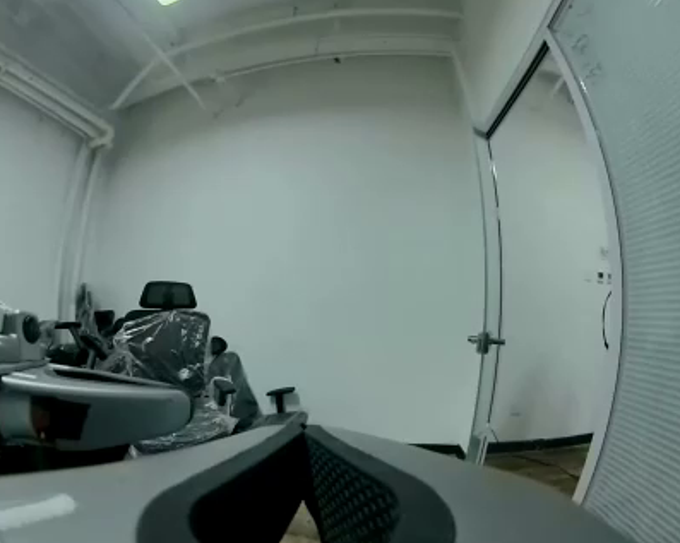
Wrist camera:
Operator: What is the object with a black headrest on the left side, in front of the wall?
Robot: It is an office chair.
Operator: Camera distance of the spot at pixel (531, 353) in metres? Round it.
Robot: about 1.4 m
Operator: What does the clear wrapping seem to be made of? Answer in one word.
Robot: Plastic
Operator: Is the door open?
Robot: Yes, the door is open.
